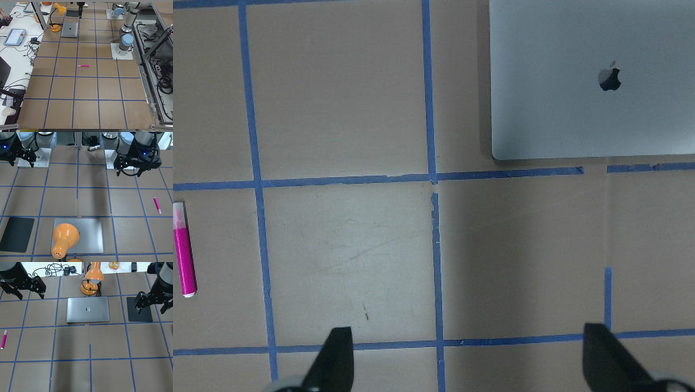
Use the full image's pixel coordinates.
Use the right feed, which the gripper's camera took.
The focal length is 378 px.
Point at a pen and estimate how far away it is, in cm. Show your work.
Pixel: (184, 250)
Edges: (176, 201), (190, 296)
Apparent span = √((190 − 176)² + (296 − 201)²) = 96 px
Real span ≈ 13.3 cm
Distance from the camera = focal length × real span ÷ apparent span = 378 × 13.3 ÷ 96 = 52.4 cm
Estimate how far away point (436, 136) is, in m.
0.511
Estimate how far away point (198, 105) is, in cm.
50.6
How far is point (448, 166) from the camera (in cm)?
51.6
